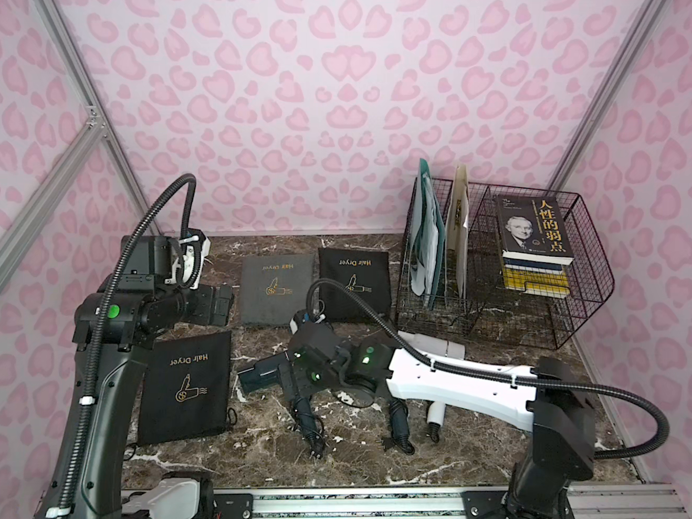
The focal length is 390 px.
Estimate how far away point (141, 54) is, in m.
0.867
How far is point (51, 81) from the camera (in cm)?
81.6
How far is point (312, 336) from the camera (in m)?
0.599
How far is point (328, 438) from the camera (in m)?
0.844
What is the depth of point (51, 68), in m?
0.816
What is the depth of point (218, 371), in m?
0.937
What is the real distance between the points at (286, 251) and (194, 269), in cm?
63.5
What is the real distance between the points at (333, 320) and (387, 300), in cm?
15.7
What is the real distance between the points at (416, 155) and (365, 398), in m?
0.742
